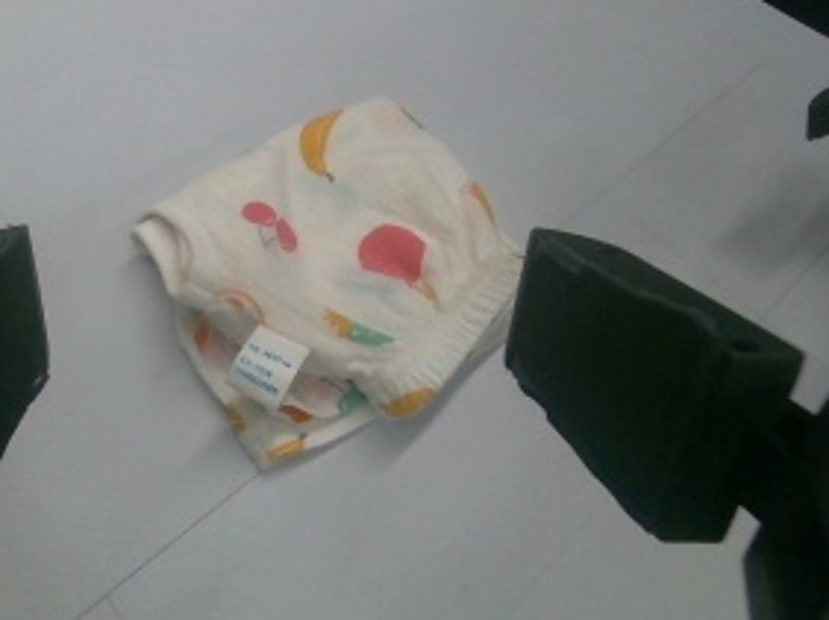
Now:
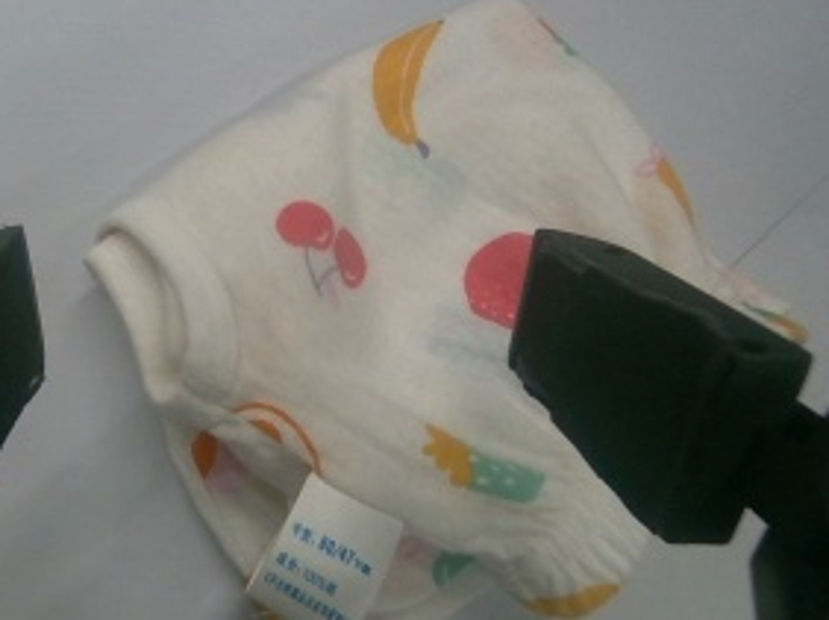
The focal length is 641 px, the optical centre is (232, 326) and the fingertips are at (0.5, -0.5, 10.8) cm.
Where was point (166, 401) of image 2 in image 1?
[178, 292]
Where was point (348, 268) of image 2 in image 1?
[285, 240]
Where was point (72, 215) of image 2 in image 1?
[126, 209]
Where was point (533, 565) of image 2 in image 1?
[384, 377]
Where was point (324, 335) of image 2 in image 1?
[270, 269]
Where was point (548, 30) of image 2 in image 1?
[407, 115]
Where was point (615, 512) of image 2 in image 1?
[433, 354]
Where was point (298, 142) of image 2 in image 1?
[255, 171]
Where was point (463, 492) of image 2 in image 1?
[345, 340]
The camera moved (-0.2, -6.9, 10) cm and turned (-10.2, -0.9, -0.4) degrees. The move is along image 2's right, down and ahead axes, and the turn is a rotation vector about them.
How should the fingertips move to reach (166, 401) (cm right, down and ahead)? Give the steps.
Match in image 1: (178, 292)
Lens distortion: small
Without the rotation = (178, 292) rotated by (10.2, 0.9, 0.4) degrees = (188, 175)
Disparity in y = 175 − 401 = -226 px
Pixels from centre = 175 − 326 = -151 px
Depth = (focal length × move down − pixels from centre × move ahead) / disparity = (641 × (-6.9) − (-151) × 10) / (-226) = (-4422.9 − (-1510)) / (-226) = -2912.9 / (-226) = 12.9 cm
Right of the camera = (x − centre x) × depth / focal length = (166 − 232) × 12.9 / 641 = -1.3 cm
Down from the camera = (y − centre y) × depth / focal length = (401 − 326) × 12.9 / 641 = 1.5 cm
Offset = (right, down, depth) − fingertips = (-1.3, 1.5, 12.9) − (0.5, -0.5, 10.8) = (-1.8, 2.0, 2.1) cm
Would the fingertips close on that exact spot? no
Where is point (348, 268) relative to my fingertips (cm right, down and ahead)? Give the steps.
Match in image 1: (285, 240)
Lens distortion: small
Without the rotation = (285, 240) rotated by (10.2, 0.9, 0.4) degrees = (299, 120)
Disparity in y = 120 − 268 = -148 px
Pixels from centre = 120 − 326 = -206 px
Depth = (focal length × move down − pixels from centre × move ahead) / disparity = (641 × (-6.9) − (-206) × 10) / (-148) = (-4422.9 − (-2060)) / (-148) = -2362.9 / (-148) = 16.0 cm
Right of the camera = (x − centre x) × depth / focal length = (348 − 232) × 16.0 / 641 = 2.9 cm
Down from the camera = (y − centre y) × depth / focal length = (268 − 326) × 16.0 / 641 = -1.4 cm
Offset = (right, down, depth) − fingertips = (2.9, -1.4, 16.0) − (0.5, -0.5, 10.8) = (2.4, -0.9, 5.2) cm
Would the fingertips close on that exact spot? no
